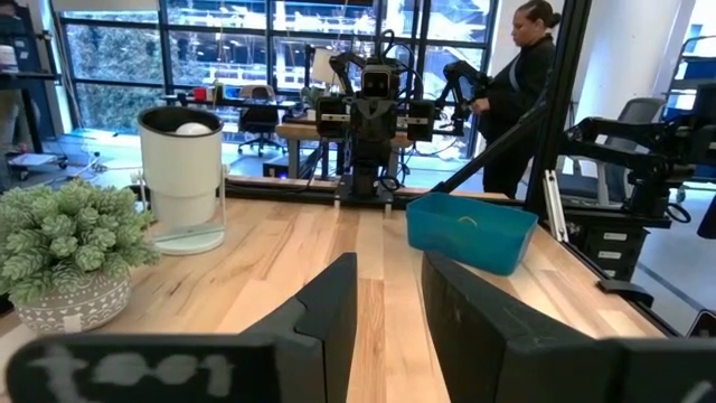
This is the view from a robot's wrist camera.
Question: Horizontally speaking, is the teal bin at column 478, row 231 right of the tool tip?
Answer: Yep.

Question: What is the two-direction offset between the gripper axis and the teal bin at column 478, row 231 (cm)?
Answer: Right: 15.8 cm; down: 15.8 cm.

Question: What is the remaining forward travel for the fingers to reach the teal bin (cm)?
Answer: 38.1 cm.

